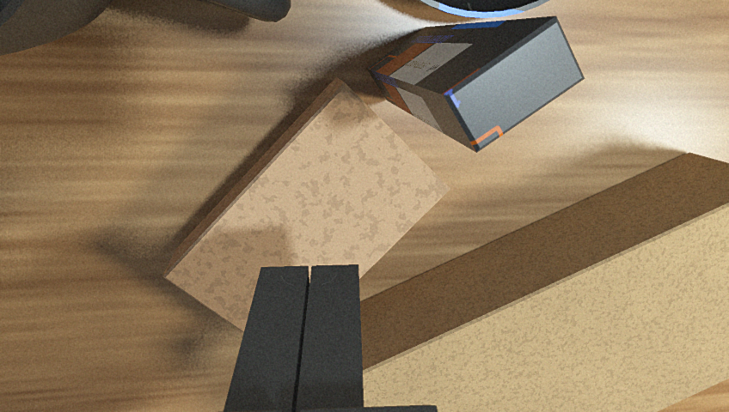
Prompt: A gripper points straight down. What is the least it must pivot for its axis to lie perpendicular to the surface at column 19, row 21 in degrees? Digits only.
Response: 90

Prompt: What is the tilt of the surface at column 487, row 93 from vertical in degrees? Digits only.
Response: 90

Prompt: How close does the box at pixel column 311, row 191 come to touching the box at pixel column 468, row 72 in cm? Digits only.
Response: 0.6

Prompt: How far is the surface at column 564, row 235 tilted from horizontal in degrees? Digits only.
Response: 90

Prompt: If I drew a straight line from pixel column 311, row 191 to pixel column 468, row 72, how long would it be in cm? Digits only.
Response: 7.3

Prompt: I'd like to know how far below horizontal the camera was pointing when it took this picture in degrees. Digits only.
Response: 69

